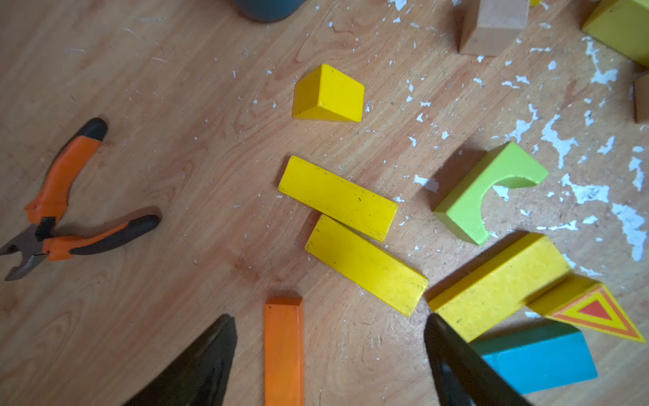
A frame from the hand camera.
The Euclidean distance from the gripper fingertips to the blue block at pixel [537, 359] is 16 centimeters.
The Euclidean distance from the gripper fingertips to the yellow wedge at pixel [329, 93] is 14 centimeters.
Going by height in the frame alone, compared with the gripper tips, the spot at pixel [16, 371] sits lower.
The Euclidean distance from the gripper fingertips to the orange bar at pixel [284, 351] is 11 centimeters.
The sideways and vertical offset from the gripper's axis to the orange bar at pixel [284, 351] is 3 centimeters left and 9 centimeters down.
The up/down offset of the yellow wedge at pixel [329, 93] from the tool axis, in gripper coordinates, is 8 centimeters up.
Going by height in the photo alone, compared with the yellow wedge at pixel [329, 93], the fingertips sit lower.
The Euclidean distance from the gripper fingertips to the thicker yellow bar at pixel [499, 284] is 13 centimeters.
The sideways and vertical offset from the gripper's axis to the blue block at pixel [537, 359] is 14 centimeters right and 7 centimeters down.
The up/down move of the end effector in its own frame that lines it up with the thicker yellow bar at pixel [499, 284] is 3 centimeters down.
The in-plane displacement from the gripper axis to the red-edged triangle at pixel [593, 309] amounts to 16 centimeters right and 3 centimeters down.
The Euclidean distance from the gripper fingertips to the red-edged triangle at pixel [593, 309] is 16 centimeters.
